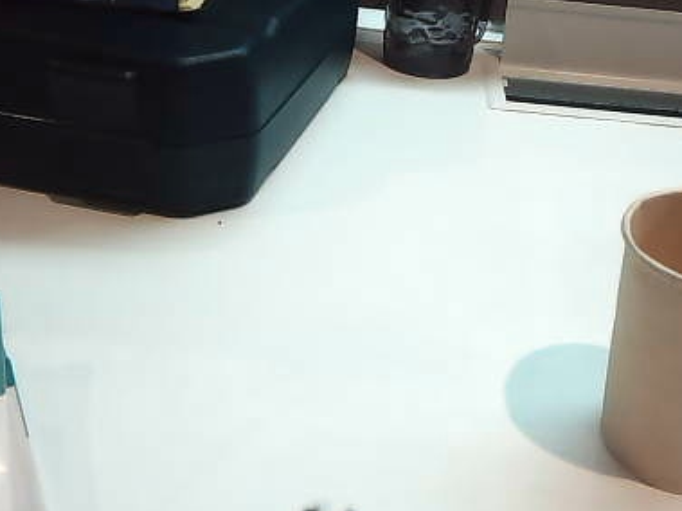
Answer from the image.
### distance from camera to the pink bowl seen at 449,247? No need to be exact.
No pink bowl in view

### Locate the dark case with one point.
87,81

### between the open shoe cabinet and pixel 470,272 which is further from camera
Open shoe cabinet not visible

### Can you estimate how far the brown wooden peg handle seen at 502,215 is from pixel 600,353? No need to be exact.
No brown wooden peg handle in this image

### Guess how far the dark mug is from the lens. No need to be exact.
About 606 mm

### Tell me how far into the scene pixel 411,168 sits, measured from the camera. No need to be exact.
About 501 mm

### Is pixel 664,447 set back farther from the camera than pixel 234,18? Answer yes or no.
No

